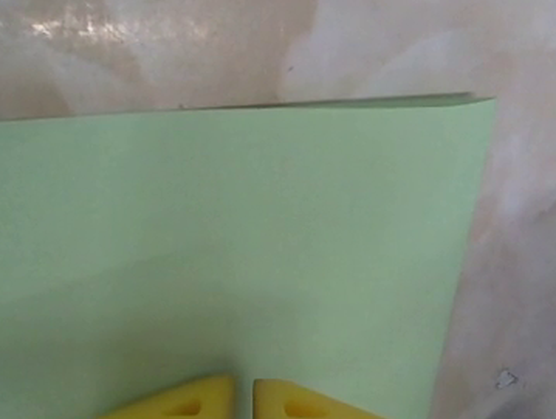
Depth comparison of point <62, 129> and point <428, 100>: the farther is point <428, 100>.
When the sheet at pixel <171, 244> and point <346, 216> are compared by camera distance, the farther is point <346, 216>.
Along the camera's viewing axis, point <172, 218> is 7.8 cm out.
The distance of point <356, 33> from the sheet at pixel <171, 244> is about 4.1 cm.
